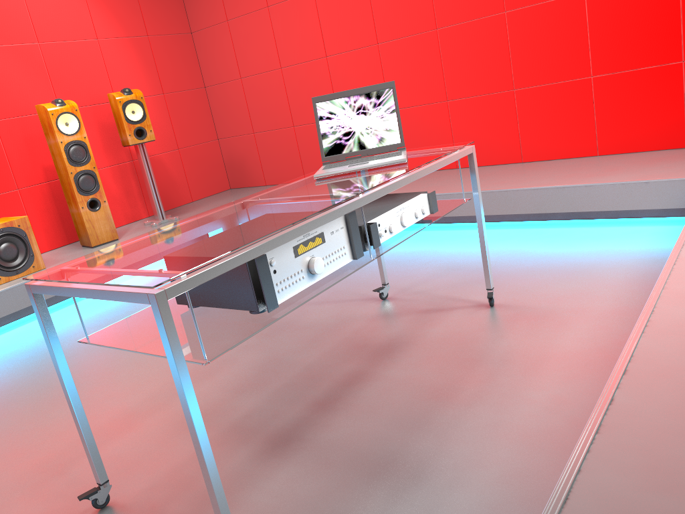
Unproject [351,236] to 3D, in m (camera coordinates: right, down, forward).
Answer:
(0.03, -0.06, 1.75)

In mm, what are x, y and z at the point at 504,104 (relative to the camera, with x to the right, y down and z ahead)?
(1116, -1047, 4082)

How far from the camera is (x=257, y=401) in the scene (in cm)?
210

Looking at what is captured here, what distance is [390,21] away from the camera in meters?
4.36

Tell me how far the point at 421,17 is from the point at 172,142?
251cm

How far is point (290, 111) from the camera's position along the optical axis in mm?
5194

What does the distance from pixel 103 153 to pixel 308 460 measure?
3945 mm

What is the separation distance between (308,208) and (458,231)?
7.32 ft

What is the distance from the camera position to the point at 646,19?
11.3 ft

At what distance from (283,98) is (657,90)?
294 cm

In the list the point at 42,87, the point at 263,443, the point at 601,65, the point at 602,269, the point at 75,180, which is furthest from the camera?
the point at 42,87

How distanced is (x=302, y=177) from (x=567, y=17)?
7.78 feet

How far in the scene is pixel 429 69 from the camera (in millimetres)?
4316

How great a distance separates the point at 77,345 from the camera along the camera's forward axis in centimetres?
307

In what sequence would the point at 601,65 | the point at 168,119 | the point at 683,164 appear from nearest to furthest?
the point at 683,164
the point at 601,65
the point at 168,119

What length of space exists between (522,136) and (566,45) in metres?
0.63

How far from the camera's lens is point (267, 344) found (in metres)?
2.58

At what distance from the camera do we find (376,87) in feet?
7.69

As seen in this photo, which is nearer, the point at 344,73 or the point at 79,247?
the point at 79,247

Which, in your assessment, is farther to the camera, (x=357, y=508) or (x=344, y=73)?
(x=344, y=73)

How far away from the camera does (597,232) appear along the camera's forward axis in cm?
315

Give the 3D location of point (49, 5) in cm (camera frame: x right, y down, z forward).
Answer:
(-222, -191, 451)

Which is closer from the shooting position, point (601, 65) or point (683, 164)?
point (683, 164)
